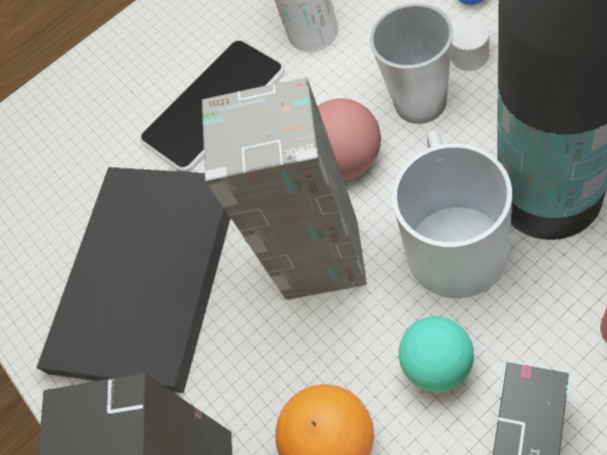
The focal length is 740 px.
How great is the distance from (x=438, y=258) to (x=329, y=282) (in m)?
0.109

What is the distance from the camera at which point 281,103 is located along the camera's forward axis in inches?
18.52

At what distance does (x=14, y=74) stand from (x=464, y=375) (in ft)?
6.173

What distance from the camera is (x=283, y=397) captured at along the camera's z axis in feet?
1.942

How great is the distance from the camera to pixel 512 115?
0.483 meters

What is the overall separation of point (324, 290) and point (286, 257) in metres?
0.074

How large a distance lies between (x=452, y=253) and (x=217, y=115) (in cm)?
19.0

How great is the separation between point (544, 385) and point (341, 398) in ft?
0.459

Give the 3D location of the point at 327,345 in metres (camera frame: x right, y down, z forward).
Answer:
(0.020, 0.097, 0.603)

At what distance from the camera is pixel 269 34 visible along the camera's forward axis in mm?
775

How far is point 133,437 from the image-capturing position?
427 mm

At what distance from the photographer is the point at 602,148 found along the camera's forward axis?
490mm

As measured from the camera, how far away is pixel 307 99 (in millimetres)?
467

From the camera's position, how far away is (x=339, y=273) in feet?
1.948

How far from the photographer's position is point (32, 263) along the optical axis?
27.87 inches

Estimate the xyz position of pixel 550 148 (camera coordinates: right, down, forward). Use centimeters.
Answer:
(16.5, -5.3, 48.4)

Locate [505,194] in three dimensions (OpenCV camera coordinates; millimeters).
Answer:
(150, -24, 542)

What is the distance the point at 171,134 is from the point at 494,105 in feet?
1.023
